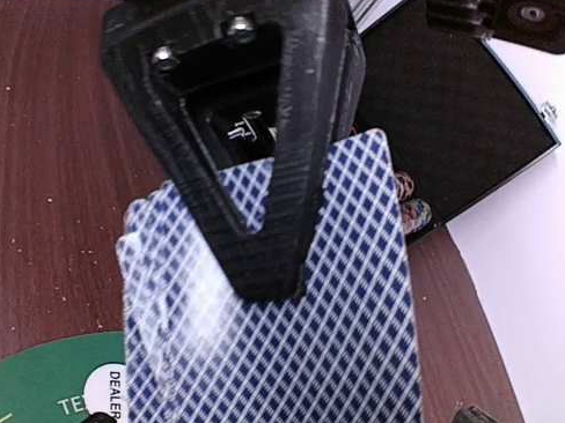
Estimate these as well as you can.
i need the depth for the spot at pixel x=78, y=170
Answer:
Approximately 0.316 metres.
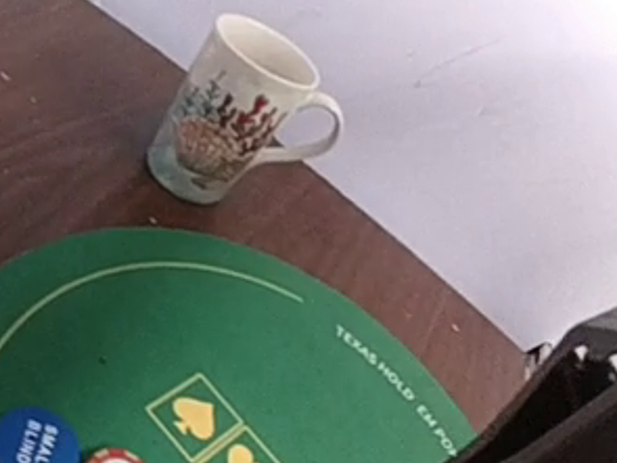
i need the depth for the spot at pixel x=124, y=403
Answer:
Approximately 0.395 metres.
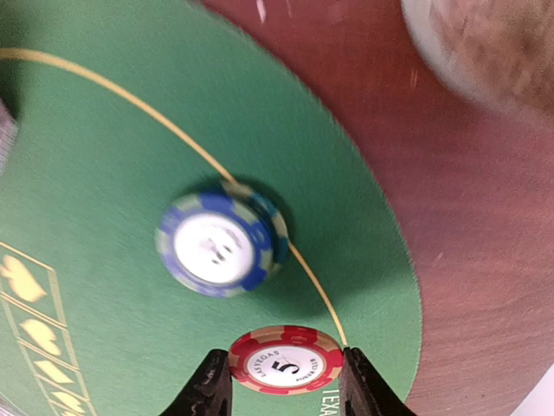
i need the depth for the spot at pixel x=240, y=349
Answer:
Approximately 0.084 metres.
